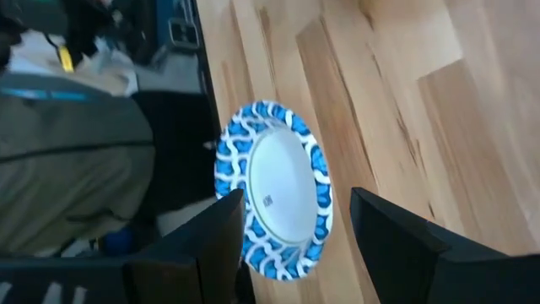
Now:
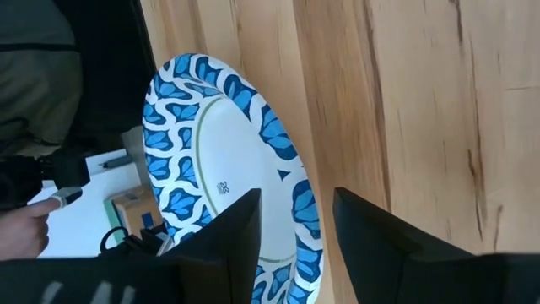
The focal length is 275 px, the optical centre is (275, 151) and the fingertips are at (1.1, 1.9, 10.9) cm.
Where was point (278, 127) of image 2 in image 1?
[301, 122]
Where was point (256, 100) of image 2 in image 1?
[288, 112]
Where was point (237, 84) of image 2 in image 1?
[278, 108]
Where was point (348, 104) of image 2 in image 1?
[338, 114]
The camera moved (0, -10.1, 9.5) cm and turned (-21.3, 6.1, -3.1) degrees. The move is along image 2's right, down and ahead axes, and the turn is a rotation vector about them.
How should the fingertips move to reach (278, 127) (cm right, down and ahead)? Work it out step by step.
In image 1: (301, 122)
Lens distortion: small
Corrected for the turn = (301, 122) rotated by (21.3, -6.1, 3.1) degrees = (277, 10)
Disparity in y = 10 - 127 = -117 px
Pixels from centre = 10 - 151 = -141 px
Depth = (focal length · move down - pixels from centre · move ahead) / disparity = (275 · (-10.1) - (-141) · 9.5) / (-117) = (-2777.5 - (-1339.5)) / (-117) = -1438 / (-117) = 12.3 cm
Right of the camera = (x - centre x) · depth / focal length = (278 - 275) · 12.3 / 275 = 0.1 cm
Down from the camera = (y - centre y) · depth / focal length = (127 - 151) · 12.3 / 275 = -1.1 cm
From the fingertips = (right, down, depth) - fingertips = (0.1, -1.1, 12.3) - (1.1, 1.9, 10.9) = (-1.0, -3.0, 1.4) cm
Between the fingers? no
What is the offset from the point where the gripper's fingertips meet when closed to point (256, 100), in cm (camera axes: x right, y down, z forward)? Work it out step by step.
In image 1: (288, 112)
Lens distortion: small
Corrected for the turn = (288, 112) rotated by (21.3, -6.1, 3.1) degrees = (264, -4)
Disparity in y = -4 - 100 = -104 px
Pixels from centre = -4 - 151 = -155 px
Depth = (focal length · move down - pixels from centre · move ahead) / disparity = (275 · (-10.1) - (-155) · 9.5) / (-104) = (-2777.5 - (-1472.5)) / (-104) = -1305 / (-104) = 12.5 cm
Right of the camera = (x - centre x) · depth / focal length = (256 - 275) · 12.5 / 275 = -0.9 cm
Down from the camera = (y - centre y) · depth / focal length = (100 - 151) · 12.5 / 275 = -2.3 cm
From the fingertips = (right, down, depth) - fingertips = (-0.9, -2.3, 12.5) - (1.1, 1.9, 10.9) = (-2.0, -4.2, 1.6) cm
Between the fingers? no
